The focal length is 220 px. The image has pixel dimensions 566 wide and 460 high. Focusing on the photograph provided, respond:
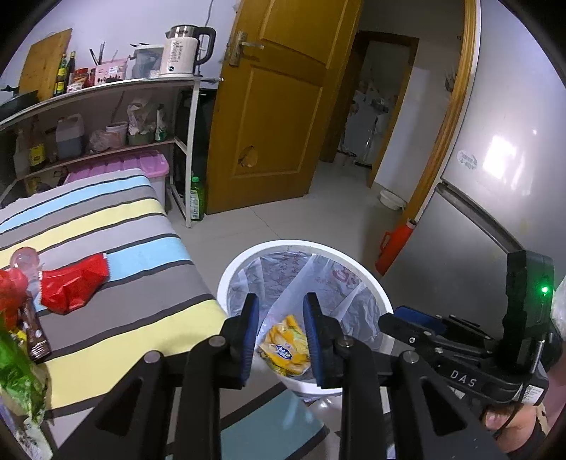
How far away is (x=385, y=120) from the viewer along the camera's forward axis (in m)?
2.867

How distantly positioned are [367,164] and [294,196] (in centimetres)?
223.5

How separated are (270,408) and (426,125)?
8.024ft

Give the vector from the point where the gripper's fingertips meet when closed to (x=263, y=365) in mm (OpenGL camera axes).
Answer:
(-13, -63, -23)

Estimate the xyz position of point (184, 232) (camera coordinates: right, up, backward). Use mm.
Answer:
(-476, 50, -1015)

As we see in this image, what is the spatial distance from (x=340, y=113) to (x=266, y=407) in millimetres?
2945

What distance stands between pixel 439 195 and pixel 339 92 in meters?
2.419

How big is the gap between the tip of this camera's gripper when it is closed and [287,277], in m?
0.252

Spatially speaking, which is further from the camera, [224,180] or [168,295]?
[224,180]

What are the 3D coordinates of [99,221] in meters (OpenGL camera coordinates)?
(-0.247, 0.029, -0.222)

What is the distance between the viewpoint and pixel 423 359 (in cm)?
6.1

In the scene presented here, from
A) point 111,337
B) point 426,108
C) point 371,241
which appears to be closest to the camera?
point 111,337

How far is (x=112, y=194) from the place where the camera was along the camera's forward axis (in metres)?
0.276

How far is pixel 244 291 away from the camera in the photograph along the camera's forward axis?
1.044 ft

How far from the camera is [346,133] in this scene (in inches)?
106.38

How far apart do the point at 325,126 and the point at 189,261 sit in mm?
1424

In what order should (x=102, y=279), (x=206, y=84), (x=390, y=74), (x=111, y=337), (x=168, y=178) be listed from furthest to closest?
1. (x=390, y=74)
2. (x=168, y=178)
3. (x=206, y=84)
4. (x=102, y=279)
5. (x=111, y=337)

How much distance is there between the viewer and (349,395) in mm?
51

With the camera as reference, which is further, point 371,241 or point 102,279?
point 371,241

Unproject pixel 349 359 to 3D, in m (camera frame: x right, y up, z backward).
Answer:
(0.025, -0.042, -0.068)

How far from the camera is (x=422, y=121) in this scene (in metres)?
1.596

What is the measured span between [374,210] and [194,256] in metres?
1.563

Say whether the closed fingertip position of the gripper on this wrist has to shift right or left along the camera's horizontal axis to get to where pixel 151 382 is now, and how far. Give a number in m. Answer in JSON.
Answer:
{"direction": "left", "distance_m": 0.042}

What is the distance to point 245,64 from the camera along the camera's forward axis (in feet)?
2.413

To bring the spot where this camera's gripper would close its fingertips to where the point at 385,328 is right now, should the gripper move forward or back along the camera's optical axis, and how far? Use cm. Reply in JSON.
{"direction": "forward", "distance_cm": 3.1}

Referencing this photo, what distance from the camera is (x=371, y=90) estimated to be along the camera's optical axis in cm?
245.0

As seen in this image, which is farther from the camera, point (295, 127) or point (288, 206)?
point (288, 206)
